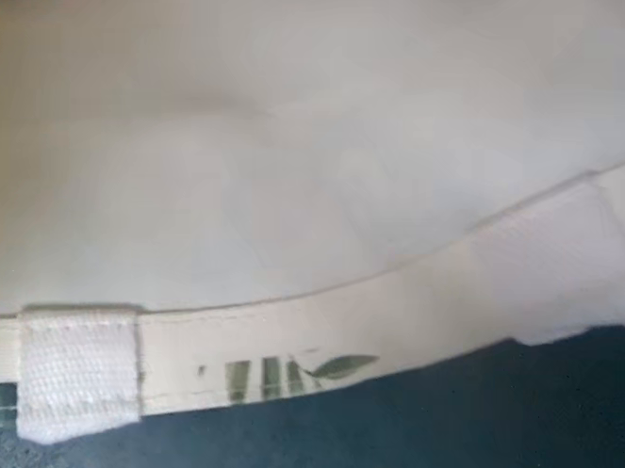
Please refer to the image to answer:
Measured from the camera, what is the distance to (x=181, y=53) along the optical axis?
254 mm

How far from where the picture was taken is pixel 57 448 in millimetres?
271

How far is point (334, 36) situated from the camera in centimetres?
25.7

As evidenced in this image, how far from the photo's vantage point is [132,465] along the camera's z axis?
0.893ft

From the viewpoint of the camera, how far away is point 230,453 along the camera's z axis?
0.905 ft

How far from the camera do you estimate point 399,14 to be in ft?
0.844

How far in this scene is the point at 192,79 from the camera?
0.822 ft

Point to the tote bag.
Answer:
(205, 116)
